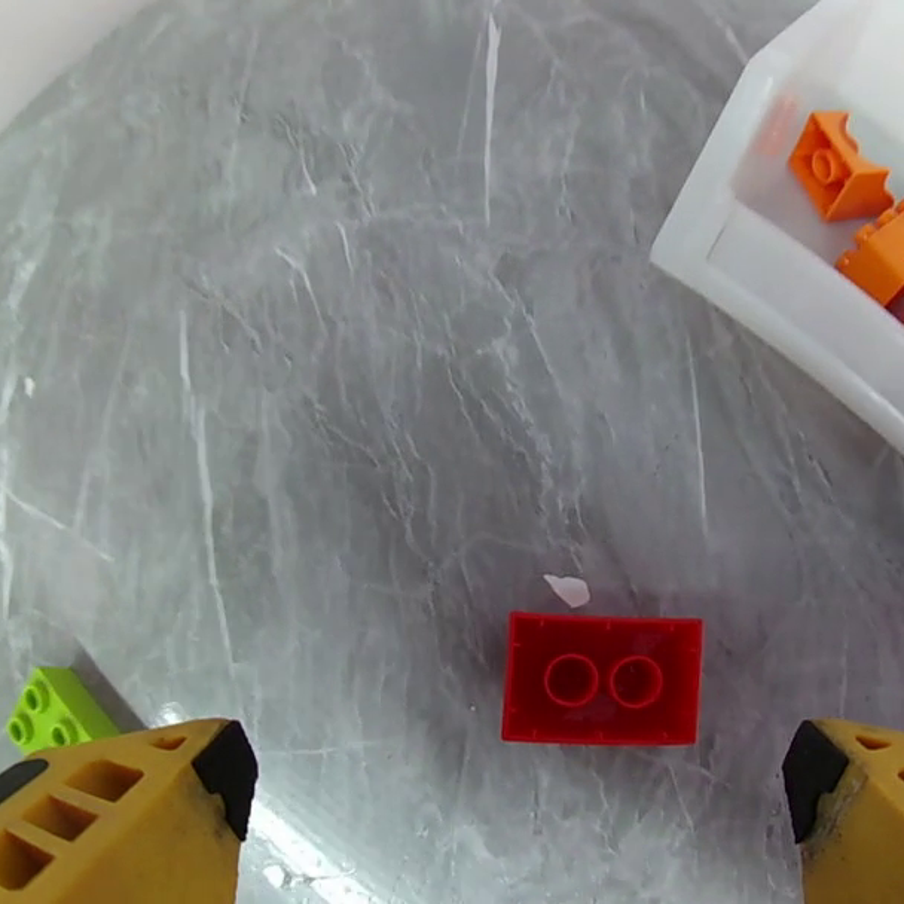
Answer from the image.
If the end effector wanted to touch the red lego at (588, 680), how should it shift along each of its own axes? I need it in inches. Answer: The TCP reaches the red lego at (588, 680) after a tool-frame translation of 0.6 in to the right, 1.2 in down and 1.8 in forward.
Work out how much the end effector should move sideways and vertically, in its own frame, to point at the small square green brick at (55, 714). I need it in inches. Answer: It's 5.7 in to the left and 2.0 in down in the gripper's frame.
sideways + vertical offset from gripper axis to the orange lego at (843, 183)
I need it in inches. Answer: To center the orange lego at (843, 183) on the tool axis, the gripper moves 4.7 in to the right and 3.4 in up.
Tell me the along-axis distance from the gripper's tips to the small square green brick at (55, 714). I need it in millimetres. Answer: Something like 28 mm.
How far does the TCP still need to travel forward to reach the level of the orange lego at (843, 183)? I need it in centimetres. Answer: I'd say 15.7 cm.
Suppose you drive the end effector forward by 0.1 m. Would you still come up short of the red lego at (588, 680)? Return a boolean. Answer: False
